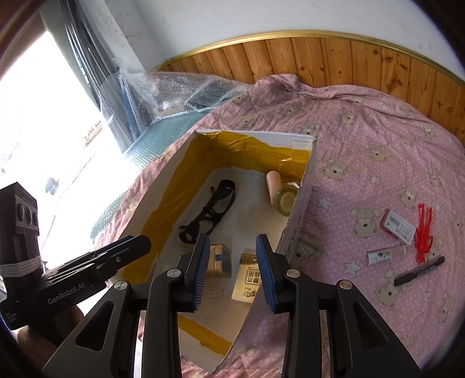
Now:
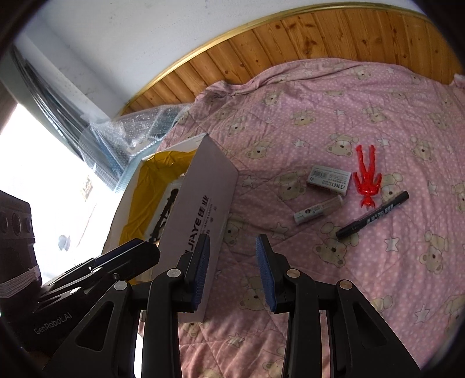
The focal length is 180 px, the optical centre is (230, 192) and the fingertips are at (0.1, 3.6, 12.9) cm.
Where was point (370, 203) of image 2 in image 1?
[422, 259]
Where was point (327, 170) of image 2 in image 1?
[400, 219]
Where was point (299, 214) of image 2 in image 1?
[373, 255]
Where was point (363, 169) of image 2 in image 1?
[422, 227]
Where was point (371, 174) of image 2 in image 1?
[427, 234]
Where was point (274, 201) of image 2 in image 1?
[349, 234]
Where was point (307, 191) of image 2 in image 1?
[380, 233]
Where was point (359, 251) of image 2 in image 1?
[405, 298]
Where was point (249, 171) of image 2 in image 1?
[324, 190]
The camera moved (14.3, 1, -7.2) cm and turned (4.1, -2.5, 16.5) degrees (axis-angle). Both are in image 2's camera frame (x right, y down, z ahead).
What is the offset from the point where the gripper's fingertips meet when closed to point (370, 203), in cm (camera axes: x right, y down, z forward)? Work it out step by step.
Match in image 1: (422, 259)
Lens distortion: too large to triangulate
Estimated depth ≈ 19.5 cm
Right of the camera ≈ 19.7 cm
Down from the camera ≈ 1.5 cm
From the fingertips = (right, down, depth) - fingertips = (19.7, 1.5, 19.5) - (0.1, 3.6, 12.9) = (19.6, -2.1, 6.6) cm
Between the fingers? no
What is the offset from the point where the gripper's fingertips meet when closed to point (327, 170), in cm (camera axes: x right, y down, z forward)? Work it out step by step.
Match in image 1: (400, 219)
Lens distortion: too large to triangulate
Estimated depth ≈ 25.4 cm
Right of the camera ≈ 15.5 cm
Down from the camera ≈ -3.5 cm
From the fingertips = (right, down, depth) - fingertips = (15.5, -3.5, 25.4) - (0.1, 3.6, 12.9) = (15.4, -7.1, 12.5) cm
Between the fingers? no
